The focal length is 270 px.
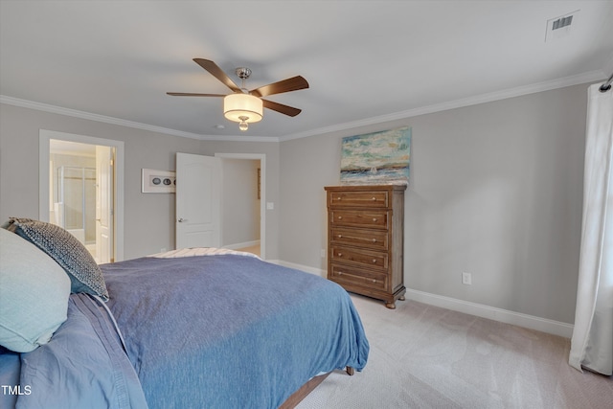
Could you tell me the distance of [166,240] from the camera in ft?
14.0

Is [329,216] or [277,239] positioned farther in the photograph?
[277,239]

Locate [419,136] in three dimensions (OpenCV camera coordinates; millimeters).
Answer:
(1378, -833, 3262)

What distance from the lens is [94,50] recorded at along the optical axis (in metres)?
1.97

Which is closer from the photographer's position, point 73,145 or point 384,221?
point 384,221

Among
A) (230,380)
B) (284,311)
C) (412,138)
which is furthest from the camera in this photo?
(412,138)

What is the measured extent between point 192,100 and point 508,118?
10.9ft

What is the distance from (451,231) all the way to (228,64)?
9.28 feet

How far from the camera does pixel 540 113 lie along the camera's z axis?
2.54m

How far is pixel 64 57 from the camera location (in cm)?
208

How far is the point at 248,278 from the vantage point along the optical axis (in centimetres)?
177

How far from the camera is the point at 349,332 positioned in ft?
5.81

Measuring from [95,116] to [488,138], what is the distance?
4.77 meters

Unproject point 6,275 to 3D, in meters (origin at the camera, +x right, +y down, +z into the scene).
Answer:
(-0.79, 0.19, 0.70)

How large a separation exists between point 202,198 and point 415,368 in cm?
374

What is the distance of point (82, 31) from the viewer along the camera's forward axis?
1748 millimetres

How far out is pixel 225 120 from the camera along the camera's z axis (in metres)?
3.74

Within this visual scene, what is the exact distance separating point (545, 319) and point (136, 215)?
5.06 m

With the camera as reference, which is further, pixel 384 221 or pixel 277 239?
pixel 277 239

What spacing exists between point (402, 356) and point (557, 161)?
7.42ft

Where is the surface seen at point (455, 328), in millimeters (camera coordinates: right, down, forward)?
(1455, 1207, 2602)

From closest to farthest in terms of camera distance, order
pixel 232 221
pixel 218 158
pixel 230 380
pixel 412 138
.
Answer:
pixel 230 380, pixel 412 138, pixel 218 158, pixel 232 221

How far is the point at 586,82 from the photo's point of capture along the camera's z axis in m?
2.32
